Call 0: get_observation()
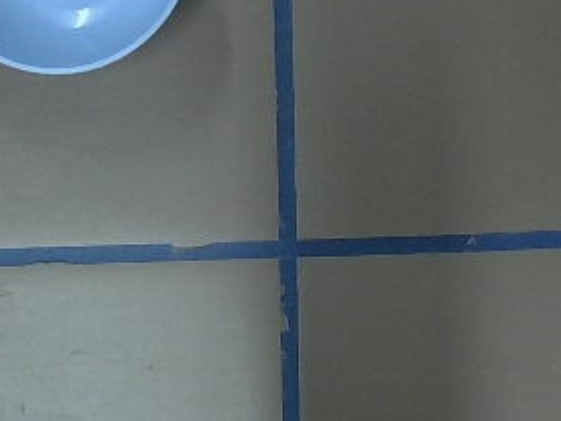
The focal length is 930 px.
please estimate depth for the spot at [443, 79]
21 inches
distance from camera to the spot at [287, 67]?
20 inches
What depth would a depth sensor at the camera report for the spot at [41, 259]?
20 inches
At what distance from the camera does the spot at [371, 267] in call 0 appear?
21 inches
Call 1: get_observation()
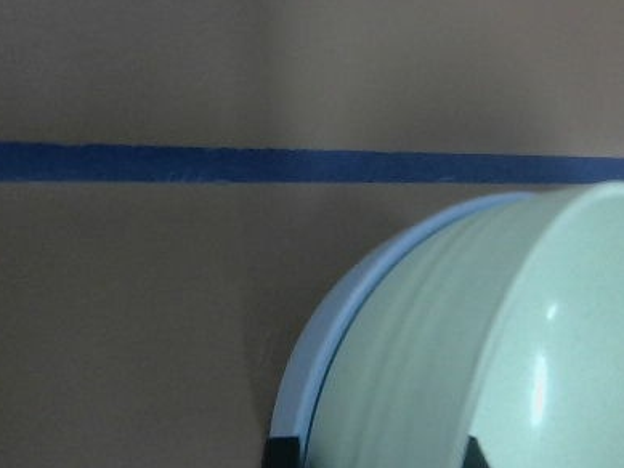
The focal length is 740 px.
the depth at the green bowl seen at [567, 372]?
9 inches
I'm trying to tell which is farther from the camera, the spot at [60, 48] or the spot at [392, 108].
the spot at [392, 108]
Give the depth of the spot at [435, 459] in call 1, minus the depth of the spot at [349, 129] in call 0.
-16 inches
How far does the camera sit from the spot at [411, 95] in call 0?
21 inches
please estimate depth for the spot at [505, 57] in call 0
21 inches
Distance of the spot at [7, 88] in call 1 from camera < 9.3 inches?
yes
